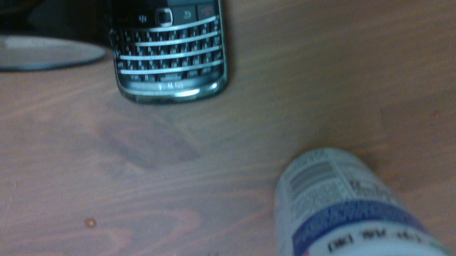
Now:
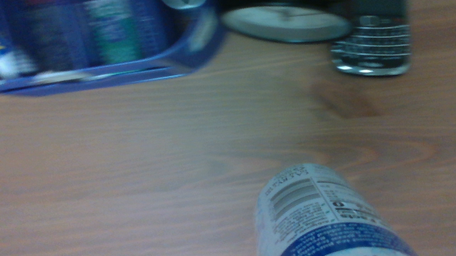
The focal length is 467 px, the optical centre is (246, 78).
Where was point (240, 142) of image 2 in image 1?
[4, 230]
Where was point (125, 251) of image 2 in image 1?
out of view
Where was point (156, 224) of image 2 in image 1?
out of view
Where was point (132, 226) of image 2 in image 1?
out of view
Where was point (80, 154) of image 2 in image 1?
out of view
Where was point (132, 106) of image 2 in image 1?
out of view
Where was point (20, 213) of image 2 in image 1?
out of view
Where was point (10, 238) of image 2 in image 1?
out of view
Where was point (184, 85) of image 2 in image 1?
out of view
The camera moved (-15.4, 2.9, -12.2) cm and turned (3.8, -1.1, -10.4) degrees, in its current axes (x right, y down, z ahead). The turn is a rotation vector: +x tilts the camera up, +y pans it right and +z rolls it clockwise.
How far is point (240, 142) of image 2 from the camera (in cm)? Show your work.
Same point in image 1: (4, 230)
Lens distortion: small
With the camera's turn undone = (4, 230) rotated by (-3.8, 1.1, 10.4) degrees = (-16, 217)
Disparity in x = -16 − 240 = -256 px
Pixels from centre = -16 − 246 = -262 px
Depth = (focal length × move right − pixels from centre × move ahead) ÷ disparity = (467 × (-15.4) − (-262) × (-12.2)) ÷ (-256) = (-7191.8 − 3196.4) ÷ (-256) = -10388.2 ÷ (-256) = 40.6 cm
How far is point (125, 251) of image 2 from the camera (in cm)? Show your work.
Same point in image 1: out of view, so can't triangulate
Estimated depth ≈ 40.5 cm
